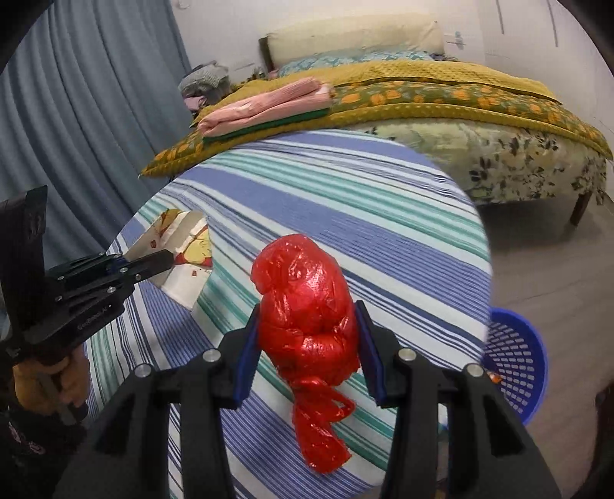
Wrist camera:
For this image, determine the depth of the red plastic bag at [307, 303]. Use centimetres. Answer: 10.0 centimetres.
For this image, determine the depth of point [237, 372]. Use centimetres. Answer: 7.1 centimetres.
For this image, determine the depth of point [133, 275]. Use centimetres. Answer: 14.4 centimetres.
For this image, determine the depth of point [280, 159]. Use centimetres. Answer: 42.2 centimetres.
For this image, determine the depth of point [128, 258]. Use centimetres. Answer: 16.0 centimetres.
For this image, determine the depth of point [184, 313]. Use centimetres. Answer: 23.6 centimetres.
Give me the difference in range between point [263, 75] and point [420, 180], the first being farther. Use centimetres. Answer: 162.4 centimetres.
